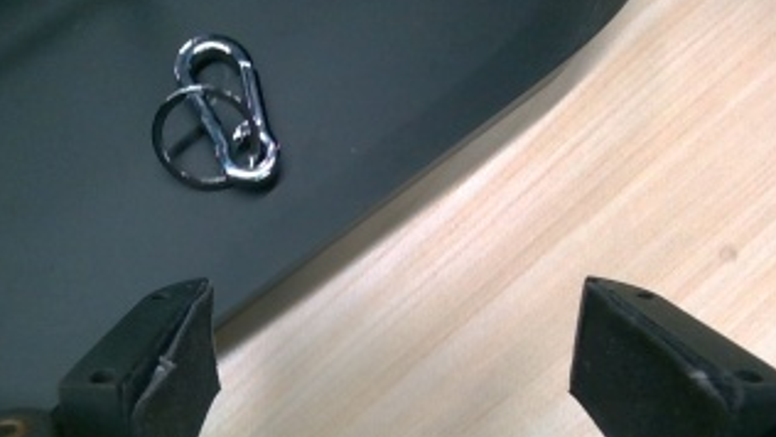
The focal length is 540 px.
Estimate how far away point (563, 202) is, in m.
0.172
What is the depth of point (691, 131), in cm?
18.0
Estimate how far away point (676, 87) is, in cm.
18.1
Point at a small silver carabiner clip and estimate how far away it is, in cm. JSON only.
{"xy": [244, 173], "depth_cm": 15.9}
